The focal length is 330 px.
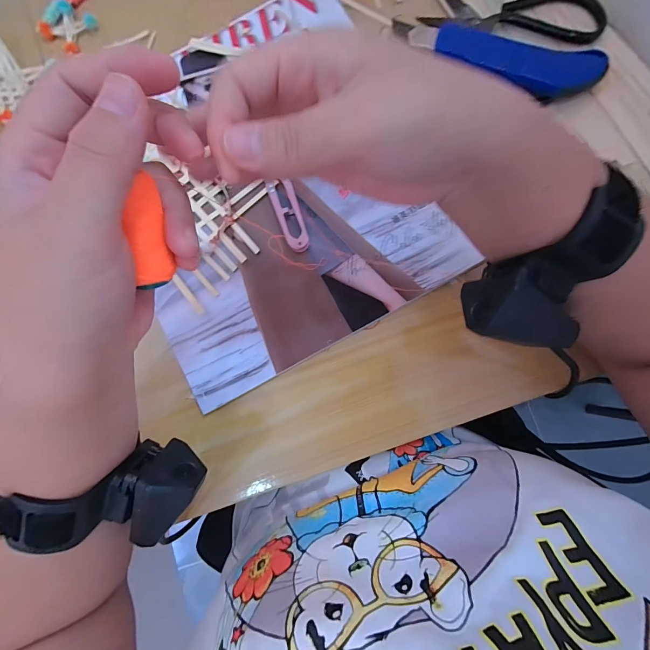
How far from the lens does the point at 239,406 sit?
287 millimetres

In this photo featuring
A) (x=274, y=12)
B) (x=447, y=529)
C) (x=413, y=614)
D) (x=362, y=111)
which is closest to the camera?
(x=362, y=111)

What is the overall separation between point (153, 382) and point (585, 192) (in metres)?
0.321

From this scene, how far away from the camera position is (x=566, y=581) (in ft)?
0.506

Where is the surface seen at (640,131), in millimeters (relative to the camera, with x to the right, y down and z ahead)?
(265, -162, 281)

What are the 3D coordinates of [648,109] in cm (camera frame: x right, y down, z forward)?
(26.9, -18.0, 27.9)

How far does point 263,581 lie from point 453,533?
0.113 m

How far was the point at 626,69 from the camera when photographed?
282 mm

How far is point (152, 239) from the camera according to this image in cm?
14.6

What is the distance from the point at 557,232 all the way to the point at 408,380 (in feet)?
0.508

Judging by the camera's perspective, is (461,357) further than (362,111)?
Yes

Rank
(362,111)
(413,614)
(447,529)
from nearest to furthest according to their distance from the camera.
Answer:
(362,111)
(413,614)
(447,529)

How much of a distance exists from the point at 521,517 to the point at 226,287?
262 millimetres

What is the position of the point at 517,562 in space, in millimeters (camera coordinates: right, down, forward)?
(92, 114, 160)

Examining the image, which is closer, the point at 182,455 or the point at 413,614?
the point at 413,614

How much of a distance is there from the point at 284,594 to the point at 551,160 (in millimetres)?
254

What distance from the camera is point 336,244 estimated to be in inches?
11.70

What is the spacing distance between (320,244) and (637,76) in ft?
0.985

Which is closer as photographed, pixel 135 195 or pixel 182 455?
pixel 135 195

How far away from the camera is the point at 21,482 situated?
157 mm

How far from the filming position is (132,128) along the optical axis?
11.4cm

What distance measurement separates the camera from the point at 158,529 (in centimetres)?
20.1

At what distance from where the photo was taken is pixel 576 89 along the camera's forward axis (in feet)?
0.919
